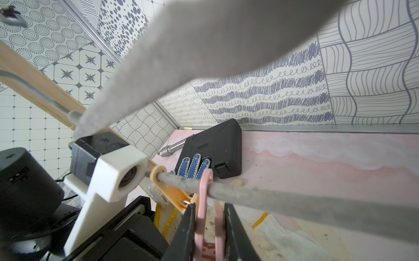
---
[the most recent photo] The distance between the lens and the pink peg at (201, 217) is 8 cm.
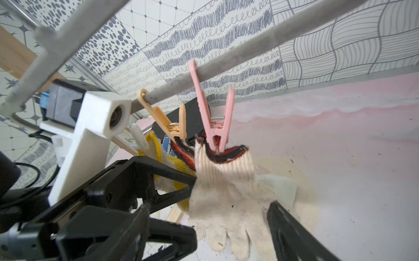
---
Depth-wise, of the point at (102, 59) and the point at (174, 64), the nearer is the point at (174, 64).
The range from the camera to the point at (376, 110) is 27 cm.
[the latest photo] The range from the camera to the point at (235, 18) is 34 cm.
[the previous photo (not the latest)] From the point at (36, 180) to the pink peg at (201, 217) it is 16 cm.
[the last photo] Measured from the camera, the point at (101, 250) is 6 cm away.
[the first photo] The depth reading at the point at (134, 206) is 17 cm.
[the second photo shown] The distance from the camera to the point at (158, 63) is 53 cm.
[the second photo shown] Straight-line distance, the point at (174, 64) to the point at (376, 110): 52 cm.
